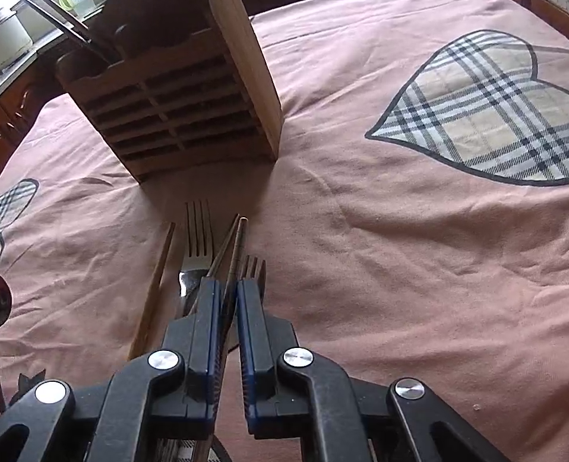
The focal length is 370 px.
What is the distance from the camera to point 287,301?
0.660ft

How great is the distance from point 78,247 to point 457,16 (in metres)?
0.462

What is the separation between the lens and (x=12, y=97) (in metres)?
1.051

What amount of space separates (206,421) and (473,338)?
133 millimetres

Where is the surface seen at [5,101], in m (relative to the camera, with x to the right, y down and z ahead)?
(-1.038, -0.474, 1.014)

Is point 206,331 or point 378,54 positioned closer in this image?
point 206,331

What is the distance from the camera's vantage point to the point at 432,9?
35.9cm

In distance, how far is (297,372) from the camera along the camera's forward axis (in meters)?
0.080

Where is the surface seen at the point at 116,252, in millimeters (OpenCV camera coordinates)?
(-132, 19, 268)

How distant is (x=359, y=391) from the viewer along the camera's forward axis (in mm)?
79

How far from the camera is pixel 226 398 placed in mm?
173

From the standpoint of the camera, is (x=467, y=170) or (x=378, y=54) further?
(x=378, y=54)

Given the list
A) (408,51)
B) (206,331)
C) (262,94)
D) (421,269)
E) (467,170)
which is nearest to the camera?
(206,331)

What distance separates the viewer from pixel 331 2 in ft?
1.511

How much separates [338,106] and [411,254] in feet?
0.522

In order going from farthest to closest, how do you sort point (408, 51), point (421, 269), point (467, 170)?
point (408, 51)
point (467, 170)
point (421, 269)

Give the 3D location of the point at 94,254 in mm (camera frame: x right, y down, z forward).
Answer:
(-155, 22, 274)

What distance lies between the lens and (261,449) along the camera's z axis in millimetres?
153

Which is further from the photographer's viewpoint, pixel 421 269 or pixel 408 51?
pixel 408 51

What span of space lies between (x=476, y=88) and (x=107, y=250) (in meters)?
0.330

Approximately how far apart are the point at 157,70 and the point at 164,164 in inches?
3.77

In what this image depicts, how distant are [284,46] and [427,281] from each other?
343mm

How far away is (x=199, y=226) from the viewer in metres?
0.259
